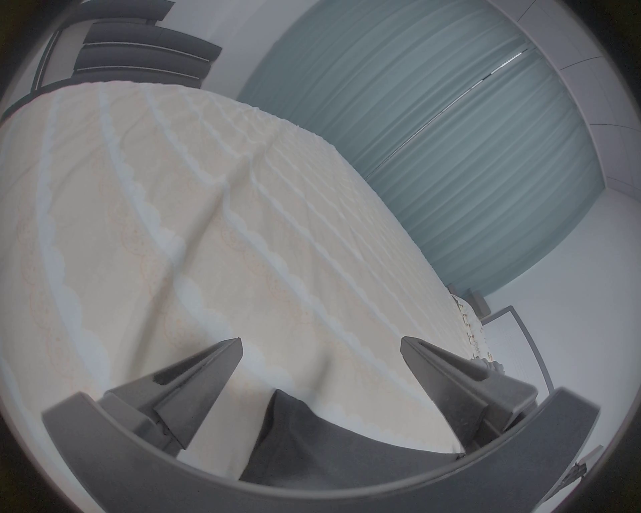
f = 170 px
Please report how much more distance separates the camera from the spot at pixel (451, 292) than from the spot at pixel (356, 118). I need it in centimeters. Roughly is fine. Just the number.
=> 23
Camera-to-spot at pixel (199, 220) range? I need it in centimeters. Roughly is fine. Just the number.
=> 12
As seen in the photo, which lies farther from the camera: the spot at pixel (358, 379) or the spot at pixel (367, 305)?
=> spot at pixel (367, 305)
Work out how far the spot at pixel (364, 283) is from the camera's viewpoint. I need it in centimeters. Roughly is fine. Just the number.
=> 26
What is the distance between the spot at pixel (358, 379) and the spot at pixel (451, 292), measured point to point? I need it in centimeters. Roughly is fine. Just the number.
=> 175
Estimate depth: the spot at pixel (243, 318). I need it in centimeters. Roughly is fine. Just the number.
=> 11
